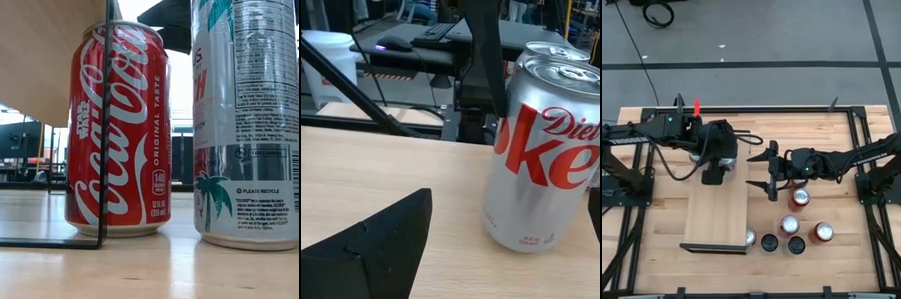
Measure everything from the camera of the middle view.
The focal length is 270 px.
Estimate the straight-line distance from the gripper tips to the silver Diet Coke can at [548, 158]. Tell me briefly.
Approximately 44 millimetres.
